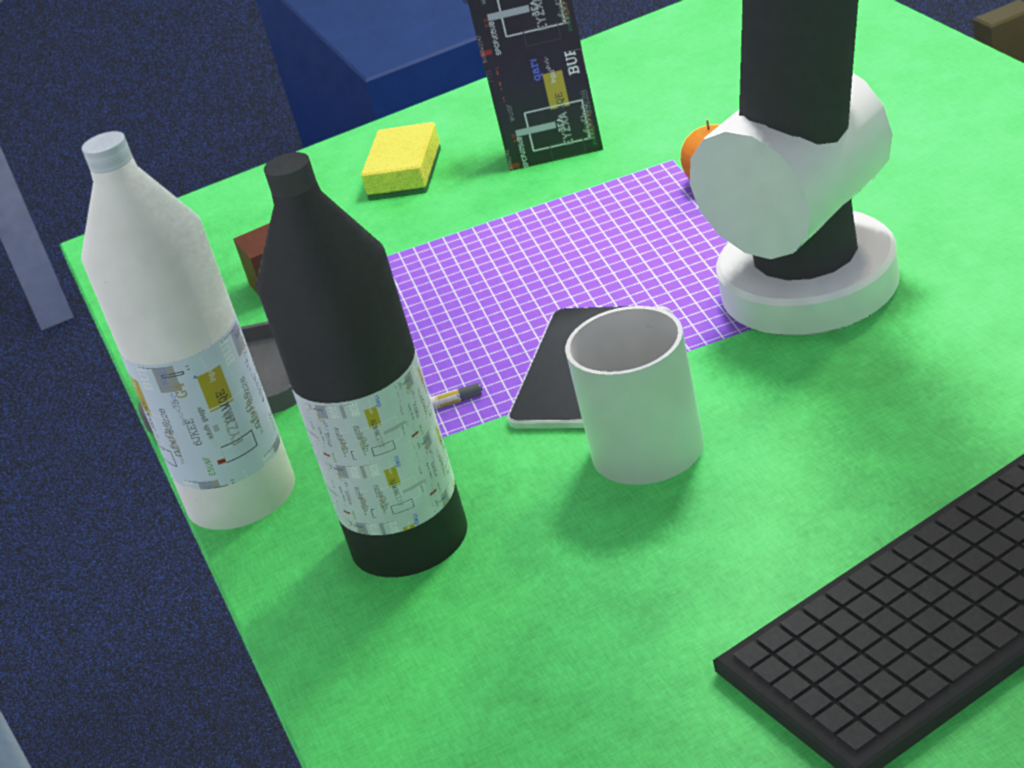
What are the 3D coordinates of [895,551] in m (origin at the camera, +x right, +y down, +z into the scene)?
(0.247, 0.108, 1.126)

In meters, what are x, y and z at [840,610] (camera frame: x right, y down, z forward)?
(0.205, 0.141, 1.091)

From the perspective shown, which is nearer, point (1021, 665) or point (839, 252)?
point (1021, 665)

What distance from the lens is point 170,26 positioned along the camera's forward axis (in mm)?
4481

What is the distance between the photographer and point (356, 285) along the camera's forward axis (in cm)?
111.5

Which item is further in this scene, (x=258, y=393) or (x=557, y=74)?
(x=557, y=74)

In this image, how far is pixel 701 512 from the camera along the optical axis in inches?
48.23

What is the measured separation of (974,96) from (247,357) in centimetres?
75.3

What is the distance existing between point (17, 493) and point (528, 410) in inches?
67.91

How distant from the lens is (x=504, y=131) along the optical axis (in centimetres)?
168.5

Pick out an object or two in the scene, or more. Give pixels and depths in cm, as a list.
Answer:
- sponge [401, 161]: 171.0 cm
- bottle [356, 378]: 114.4 cm

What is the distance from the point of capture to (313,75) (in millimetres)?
3088

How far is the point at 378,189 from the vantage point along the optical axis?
171.4cm

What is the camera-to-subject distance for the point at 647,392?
1220 mm

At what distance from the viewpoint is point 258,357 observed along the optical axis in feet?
4.992

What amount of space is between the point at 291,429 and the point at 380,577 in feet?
0.732

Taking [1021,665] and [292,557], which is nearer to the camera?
[1021,665]

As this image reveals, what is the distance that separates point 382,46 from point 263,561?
5.440 ft
